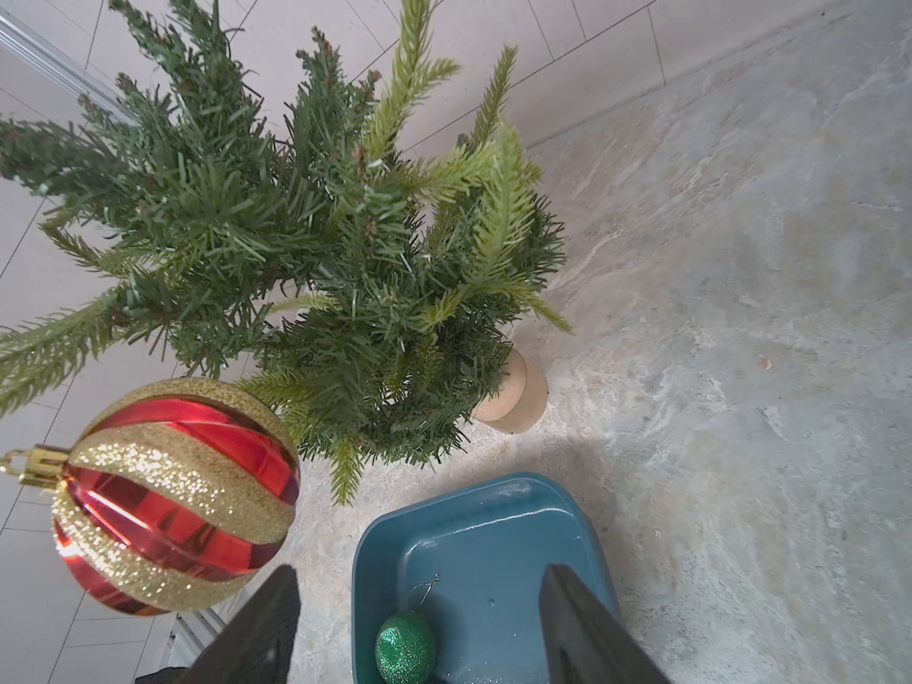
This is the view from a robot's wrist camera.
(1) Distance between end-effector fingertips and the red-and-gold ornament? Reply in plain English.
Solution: About 9.2 centimeters straight-line.
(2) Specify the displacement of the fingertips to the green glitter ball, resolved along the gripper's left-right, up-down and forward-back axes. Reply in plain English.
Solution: Roughly 1.2 centimeters left, 28.8 centimeters down and 15.0 centimeters forward.
